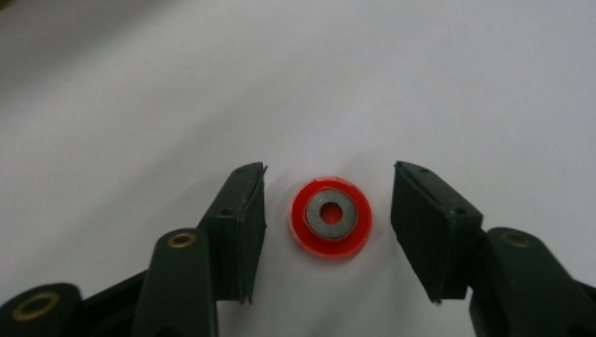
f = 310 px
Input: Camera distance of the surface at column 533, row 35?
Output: The camera is 6.2 inches from the surface at column 533, row 35.
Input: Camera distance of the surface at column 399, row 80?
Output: The camera is 5.6 inches from the surface at column 399, row 80.
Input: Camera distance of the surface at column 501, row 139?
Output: The camera is 5.2 inches from the surface at column 501, row 139.
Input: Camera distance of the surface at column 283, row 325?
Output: The camera is 3.9 inches from the surface at column 283, row 325.
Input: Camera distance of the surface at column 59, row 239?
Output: The camera is 4.2 inches from the surface at column 59, row 239.
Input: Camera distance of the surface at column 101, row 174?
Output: The camera is 4.6 inches from the surface at column 101, row 174.
